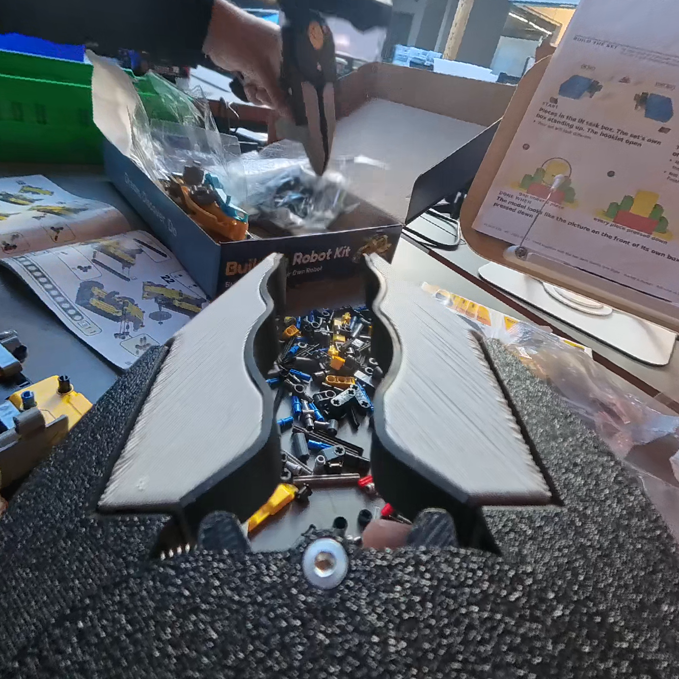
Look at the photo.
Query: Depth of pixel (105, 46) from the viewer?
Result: 361 mm
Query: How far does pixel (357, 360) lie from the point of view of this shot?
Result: 323 mm
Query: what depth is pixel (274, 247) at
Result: 349 mm
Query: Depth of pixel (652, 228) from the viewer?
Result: 401 mm
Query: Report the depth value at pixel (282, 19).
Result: 383 mm
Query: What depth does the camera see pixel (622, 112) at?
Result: 403 mm
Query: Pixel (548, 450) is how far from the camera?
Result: 74 mm
